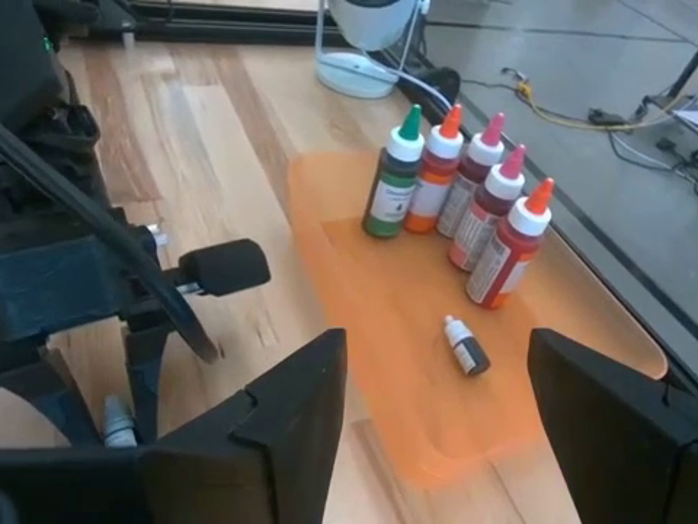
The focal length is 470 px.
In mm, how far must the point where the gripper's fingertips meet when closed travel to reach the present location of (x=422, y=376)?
231

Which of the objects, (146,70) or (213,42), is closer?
(146,70)

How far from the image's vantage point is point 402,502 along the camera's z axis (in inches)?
10.55

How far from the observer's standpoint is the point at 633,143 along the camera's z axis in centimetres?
259.1

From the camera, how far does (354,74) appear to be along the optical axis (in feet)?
1.972

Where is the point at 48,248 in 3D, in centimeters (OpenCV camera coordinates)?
(-10.9, -0.5, 18.2)

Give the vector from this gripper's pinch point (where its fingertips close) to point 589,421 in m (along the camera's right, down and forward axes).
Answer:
(0.020, 0.008, -0.032)

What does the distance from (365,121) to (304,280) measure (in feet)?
0.852

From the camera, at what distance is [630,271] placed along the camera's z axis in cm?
178.8

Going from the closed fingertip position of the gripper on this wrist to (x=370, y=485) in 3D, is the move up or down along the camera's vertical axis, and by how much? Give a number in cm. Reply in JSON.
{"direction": "down", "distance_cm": 11.0}

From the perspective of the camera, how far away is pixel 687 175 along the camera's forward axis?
8.021 feet

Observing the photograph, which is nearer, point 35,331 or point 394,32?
point 35,331

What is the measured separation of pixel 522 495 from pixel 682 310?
181.2cm

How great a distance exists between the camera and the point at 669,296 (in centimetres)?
172.0

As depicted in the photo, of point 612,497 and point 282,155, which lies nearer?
point 612,497

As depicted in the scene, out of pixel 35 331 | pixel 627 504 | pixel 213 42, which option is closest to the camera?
pixel 627 504

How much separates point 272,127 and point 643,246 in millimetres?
1956

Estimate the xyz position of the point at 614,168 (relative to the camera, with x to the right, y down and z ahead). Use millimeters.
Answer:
(1386, -490, 2345)

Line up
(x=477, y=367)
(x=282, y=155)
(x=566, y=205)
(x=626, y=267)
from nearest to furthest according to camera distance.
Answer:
(x=477, y=367), (x=282, y=155), (x=626, y=267), (x=566, y=205)

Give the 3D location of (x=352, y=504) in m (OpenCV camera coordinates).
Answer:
(0.003, 0.135, 0.264)

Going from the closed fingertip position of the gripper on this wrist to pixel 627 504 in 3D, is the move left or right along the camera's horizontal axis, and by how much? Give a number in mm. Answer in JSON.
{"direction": "right", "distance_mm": 20}

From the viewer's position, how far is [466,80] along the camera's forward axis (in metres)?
2.743

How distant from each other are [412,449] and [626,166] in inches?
104.00

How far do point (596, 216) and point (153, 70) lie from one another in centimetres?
197.9

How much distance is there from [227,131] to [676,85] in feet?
11.252

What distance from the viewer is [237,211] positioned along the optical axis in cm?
41.0

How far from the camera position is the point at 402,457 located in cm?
26.5
